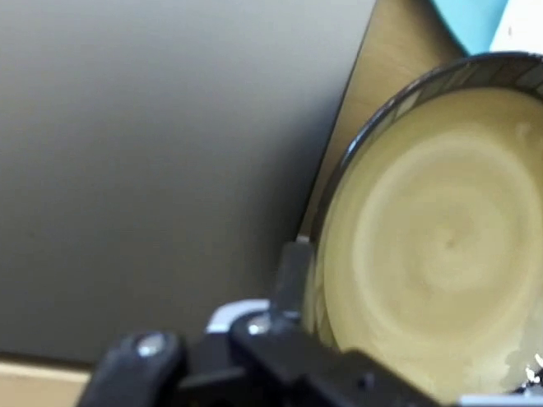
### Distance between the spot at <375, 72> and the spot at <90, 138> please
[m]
It comes to 0.141 meters.

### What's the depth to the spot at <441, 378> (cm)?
Looks like 33.3 centimeters.

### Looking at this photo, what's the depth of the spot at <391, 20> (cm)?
About 30.3 centimeters.

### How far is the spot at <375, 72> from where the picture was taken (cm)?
The spot at <375, 72> sits about 30.6 centimeters away.

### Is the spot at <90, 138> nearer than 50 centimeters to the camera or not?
yep

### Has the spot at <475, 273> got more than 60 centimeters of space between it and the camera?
nope

